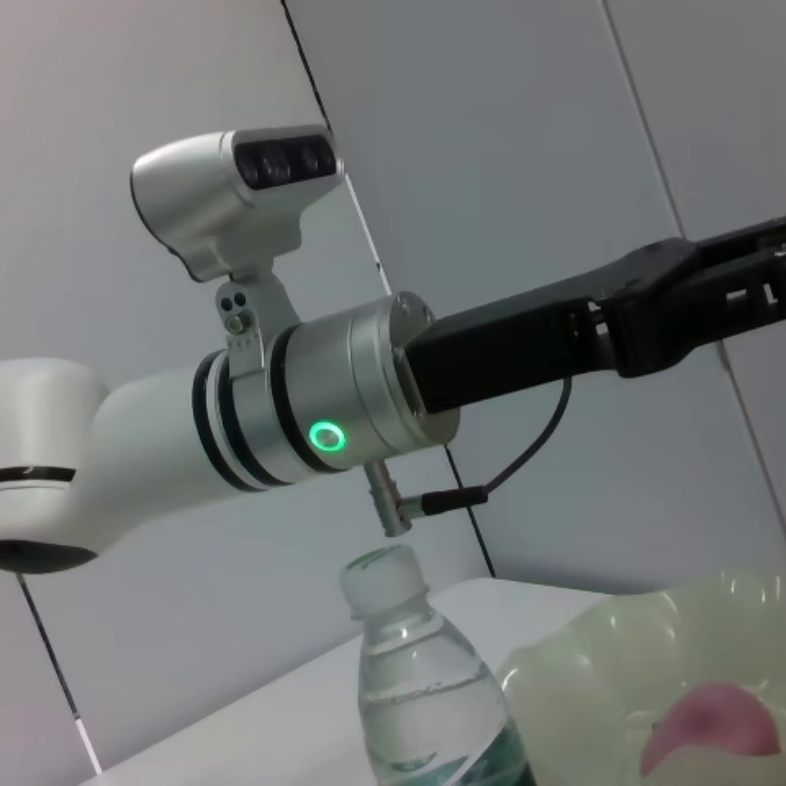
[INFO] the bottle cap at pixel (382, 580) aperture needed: 3 cm
